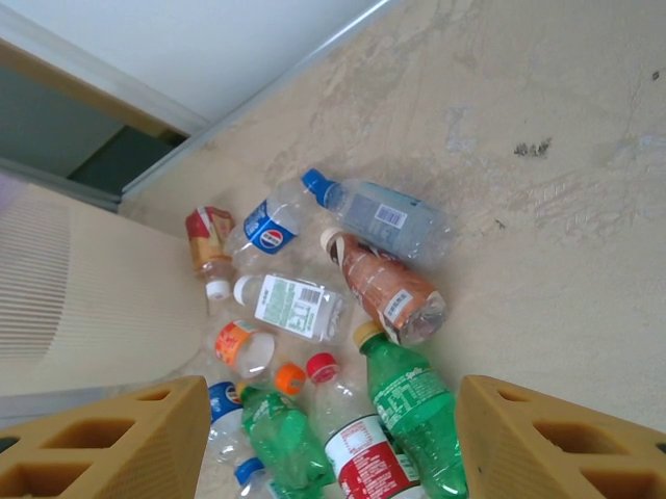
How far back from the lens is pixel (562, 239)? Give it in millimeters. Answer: 338 mm
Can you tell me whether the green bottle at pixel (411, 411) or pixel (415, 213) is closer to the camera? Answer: the green bottle at pixel (411, 411)
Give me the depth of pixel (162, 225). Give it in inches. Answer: 29.7 in
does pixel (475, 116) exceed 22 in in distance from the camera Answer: nope
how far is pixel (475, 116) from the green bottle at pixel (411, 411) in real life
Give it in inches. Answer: 11.4 in
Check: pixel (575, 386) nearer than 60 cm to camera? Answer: yep
